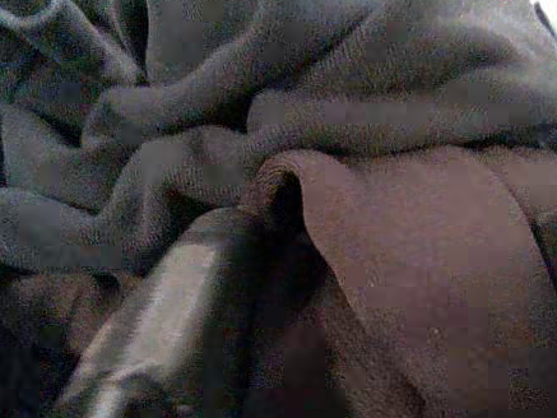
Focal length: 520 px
Tell me the distance from the viewpoint to the spot at pixel (x=363, y=199). Report lengths in inches. Number only.
3.2
Find the distance between the spot at pixel (x=368, y=156) and the camera. Report lengths in inches. Number only.
3.7
Tell me the distance from the viewpoint to the spot at pixel (x=405, y=238). Report lengths in inches. Number only.
3.0
Which is nearer in depth, the spot at pixel (x=54, y=117) or the spot at pixel (x=151, y=31)?
spot at pixel (x=151, y=31)
What's the distance from my viewpoint to the spot at pixel (x=112, y=166)? Report lengths in inches. Number only.
4.4
Tell me the distance between the camera and the spot at pixel (x=46, y=242). Report lengths in inches. Number only.
4.4
Give an estimate of the distance between the spot at pixel (x=46, y=242) and the spot at pixel (x=54, y=117). Report lengths in inches. Number only.
1.3
